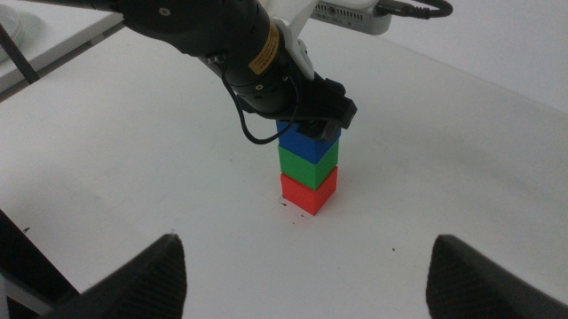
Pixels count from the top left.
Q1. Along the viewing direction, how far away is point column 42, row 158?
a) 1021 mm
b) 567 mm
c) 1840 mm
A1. b)

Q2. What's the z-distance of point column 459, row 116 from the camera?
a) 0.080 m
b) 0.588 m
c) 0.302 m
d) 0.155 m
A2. b)

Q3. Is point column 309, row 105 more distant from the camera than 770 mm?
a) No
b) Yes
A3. a)

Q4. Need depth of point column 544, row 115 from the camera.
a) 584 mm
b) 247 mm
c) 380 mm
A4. a)

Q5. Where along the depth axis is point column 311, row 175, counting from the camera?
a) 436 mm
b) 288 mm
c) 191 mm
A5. a)

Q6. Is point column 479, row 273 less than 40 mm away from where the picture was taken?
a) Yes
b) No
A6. b)

